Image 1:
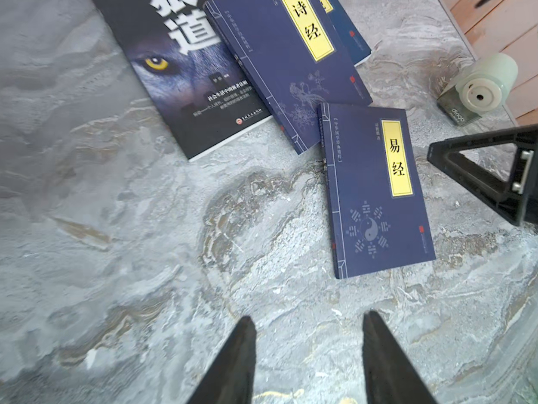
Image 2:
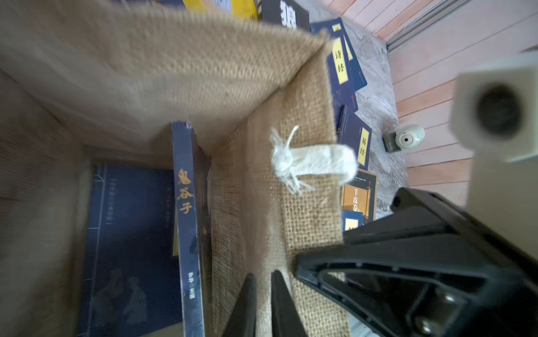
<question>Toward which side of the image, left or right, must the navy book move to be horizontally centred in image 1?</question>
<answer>Left.</answer>
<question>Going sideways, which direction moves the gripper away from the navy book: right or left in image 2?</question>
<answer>Right.</answer>
